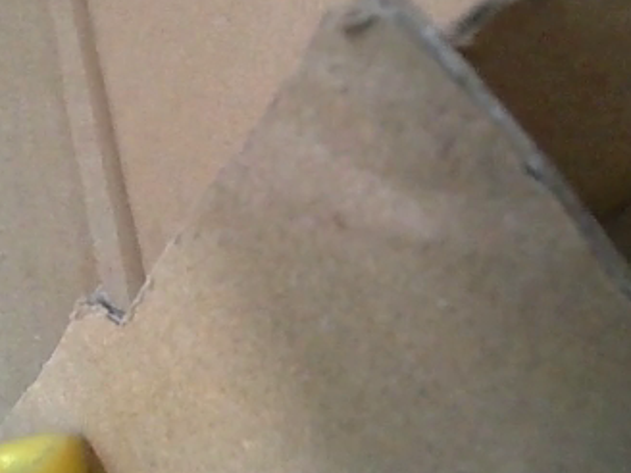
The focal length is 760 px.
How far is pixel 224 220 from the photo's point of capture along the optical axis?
2.74 inches

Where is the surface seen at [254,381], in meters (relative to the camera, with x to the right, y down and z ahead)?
(-0.006, 0.013, 0.070)

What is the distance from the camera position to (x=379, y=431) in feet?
0.205

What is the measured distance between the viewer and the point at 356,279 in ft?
0.200

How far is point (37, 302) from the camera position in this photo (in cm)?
18.5

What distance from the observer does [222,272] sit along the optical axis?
0.070 metres

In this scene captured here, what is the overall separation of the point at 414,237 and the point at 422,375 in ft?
0.035

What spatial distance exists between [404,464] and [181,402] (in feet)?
0.086

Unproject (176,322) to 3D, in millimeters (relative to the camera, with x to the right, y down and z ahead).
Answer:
(-14, 8, 76)

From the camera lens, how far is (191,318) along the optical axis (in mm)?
74

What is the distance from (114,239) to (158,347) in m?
0.122

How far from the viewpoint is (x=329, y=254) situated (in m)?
0.062

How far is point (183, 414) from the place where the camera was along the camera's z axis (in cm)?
7.8

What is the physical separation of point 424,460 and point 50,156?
0.553 feet

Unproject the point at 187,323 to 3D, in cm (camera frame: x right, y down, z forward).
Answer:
(-1.2, 0.8, 7.5)

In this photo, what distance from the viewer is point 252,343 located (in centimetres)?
6.9
